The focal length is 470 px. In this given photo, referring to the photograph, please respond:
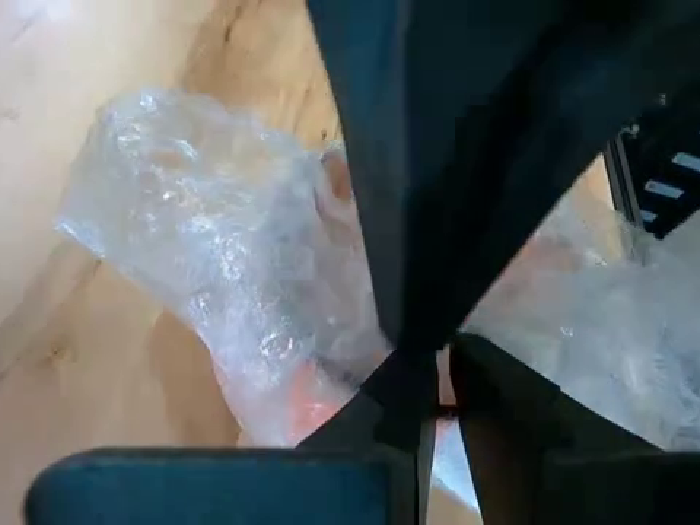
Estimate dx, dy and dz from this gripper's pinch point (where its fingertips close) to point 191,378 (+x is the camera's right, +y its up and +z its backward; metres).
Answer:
(-0.084, -0.026, -0.085)

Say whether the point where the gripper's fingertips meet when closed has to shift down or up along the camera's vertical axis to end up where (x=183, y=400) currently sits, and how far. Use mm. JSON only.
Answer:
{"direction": "down", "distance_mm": 33}

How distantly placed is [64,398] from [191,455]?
0.574ft

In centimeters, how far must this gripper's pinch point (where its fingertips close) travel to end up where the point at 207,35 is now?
27.2

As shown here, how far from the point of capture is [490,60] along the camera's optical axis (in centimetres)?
6.4

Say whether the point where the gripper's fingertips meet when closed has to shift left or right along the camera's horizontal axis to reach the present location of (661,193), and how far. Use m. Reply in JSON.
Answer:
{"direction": "right", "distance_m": 0.348}

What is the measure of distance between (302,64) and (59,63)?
0.427ft

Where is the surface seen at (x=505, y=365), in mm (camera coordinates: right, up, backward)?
(28, -18, -82)

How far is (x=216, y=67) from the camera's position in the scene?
0.286 metres

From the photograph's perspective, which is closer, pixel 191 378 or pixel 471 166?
pixel 471 166

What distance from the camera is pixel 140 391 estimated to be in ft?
0.612

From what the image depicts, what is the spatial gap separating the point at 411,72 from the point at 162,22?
28.9cm

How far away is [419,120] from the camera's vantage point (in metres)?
0.068

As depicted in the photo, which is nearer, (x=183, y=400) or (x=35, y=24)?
(x=183, y=400)

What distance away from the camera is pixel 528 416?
0.206 feet

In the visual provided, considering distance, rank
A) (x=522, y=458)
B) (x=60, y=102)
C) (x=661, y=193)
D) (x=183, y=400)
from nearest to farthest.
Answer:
(x=522, y=458)
(x=183, y=400)
(x=60, y=102)
(x=661, y=193)

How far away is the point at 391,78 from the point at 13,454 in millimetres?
182

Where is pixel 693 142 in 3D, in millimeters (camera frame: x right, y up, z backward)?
(364, 128, -462)

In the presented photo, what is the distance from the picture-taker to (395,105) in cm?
6.7

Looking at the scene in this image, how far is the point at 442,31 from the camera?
0.061 metres

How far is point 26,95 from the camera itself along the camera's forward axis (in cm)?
25.1

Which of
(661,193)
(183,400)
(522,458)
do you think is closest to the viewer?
(522,458)

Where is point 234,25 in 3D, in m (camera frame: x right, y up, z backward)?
(-0.073, 0.150, -0.309)

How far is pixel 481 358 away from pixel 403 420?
28mm

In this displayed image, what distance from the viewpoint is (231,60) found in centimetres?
29.2

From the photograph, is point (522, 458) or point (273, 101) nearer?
point (522, 458)

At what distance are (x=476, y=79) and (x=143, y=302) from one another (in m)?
0.180
